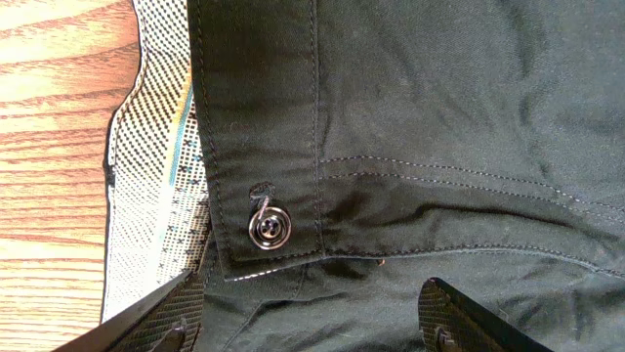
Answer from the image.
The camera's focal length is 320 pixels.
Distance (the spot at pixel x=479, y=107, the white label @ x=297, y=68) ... Not in frame
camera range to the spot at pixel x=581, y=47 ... 0.120m
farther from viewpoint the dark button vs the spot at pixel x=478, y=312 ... The dark button
